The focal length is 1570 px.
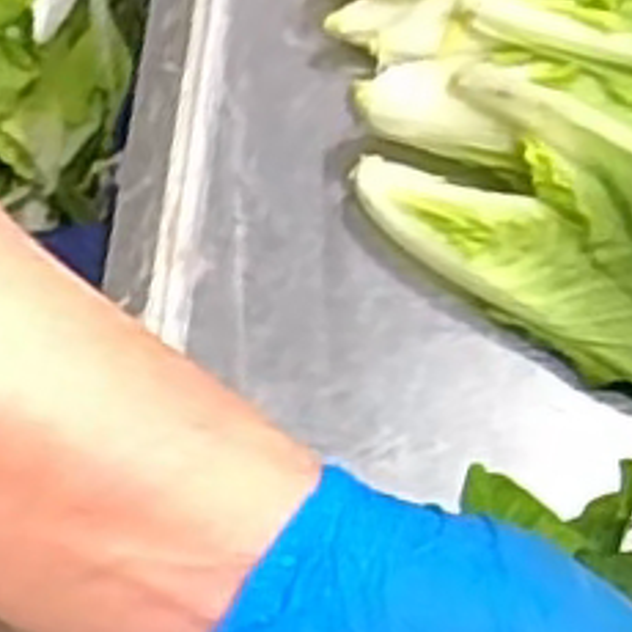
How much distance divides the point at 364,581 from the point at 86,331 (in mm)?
76

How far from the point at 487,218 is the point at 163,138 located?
13.4cm

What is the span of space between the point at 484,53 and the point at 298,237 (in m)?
0.099

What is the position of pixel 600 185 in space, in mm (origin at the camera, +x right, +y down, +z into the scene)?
(100, -46, 551)

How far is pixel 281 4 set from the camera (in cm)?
65.2

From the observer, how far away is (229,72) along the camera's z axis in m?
0.634

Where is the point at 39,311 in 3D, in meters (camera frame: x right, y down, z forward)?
(-0.055, -0.001, 0.323)

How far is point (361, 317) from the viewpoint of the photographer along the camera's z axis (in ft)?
1.947

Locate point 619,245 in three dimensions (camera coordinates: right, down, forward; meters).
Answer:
(0.108, -0.025, 0.555)

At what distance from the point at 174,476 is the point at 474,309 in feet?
0.940

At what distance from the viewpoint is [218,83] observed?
63.2 cm

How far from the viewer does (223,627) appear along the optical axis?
31.6 centimetres

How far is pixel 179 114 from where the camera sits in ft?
2.036

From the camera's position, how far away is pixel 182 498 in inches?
12.51

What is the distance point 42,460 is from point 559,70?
1.063 feet

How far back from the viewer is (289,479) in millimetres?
324

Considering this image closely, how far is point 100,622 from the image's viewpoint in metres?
0.324

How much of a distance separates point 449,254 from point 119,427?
274 mm
